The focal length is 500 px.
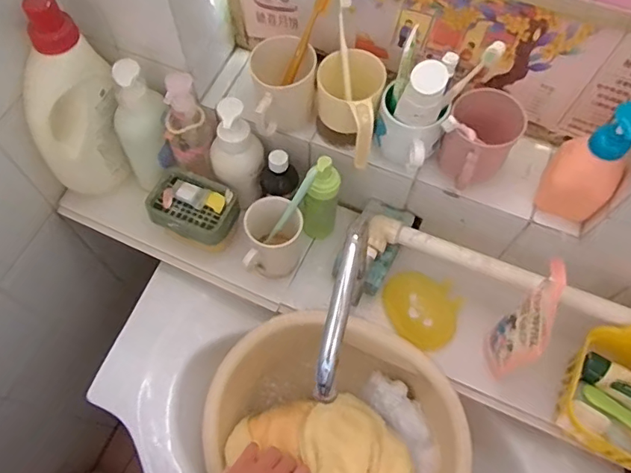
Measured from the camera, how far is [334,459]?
0.587 meters

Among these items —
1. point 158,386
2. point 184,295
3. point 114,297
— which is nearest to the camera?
point 158,386

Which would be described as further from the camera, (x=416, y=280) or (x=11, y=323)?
(x=11, y=323)

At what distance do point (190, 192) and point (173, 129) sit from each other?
0.304ft

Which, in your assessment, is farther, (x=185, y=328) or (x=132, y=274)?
(x=132, y=274)

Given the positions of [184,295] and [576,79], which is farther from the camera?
[184,295]

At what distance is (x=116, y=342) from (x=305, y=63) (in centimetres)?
47.6

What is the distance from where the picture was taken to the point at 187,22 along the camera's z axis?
634mm

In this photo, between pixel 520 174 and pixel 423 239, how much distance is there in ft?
0.484

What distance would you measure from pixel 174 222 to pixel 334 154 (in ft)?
0.812

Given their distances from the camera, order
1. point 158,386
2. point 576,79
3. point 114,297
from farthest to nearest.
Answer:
point 114,297, point 158,386, point 576,79

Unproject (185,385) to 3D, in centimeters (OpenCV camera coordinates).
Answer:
(-18.3, 21.0, 68.8)

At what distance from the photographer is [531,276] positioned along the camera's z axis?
643mm

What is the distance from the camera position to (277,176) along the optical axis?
69.2 centimetres

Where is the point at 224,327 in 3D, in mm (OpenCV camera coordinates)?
(-138, 137, 740)

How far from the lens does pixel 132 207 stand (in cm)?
81.4

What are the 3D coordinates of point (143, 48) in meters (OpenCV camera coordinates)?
(-0.237, -0.258, 0.664)

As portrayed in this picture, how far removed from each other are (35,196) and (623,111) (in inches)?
30.20

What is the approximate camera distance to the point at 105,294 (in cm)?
98.9

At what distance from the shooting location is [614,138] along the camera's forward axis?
0.537 m

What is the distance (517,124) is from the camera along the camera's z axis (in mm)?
580

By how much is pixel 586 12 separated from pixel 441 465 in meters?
0.544

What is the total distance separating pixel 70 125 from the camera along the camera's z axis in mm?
651
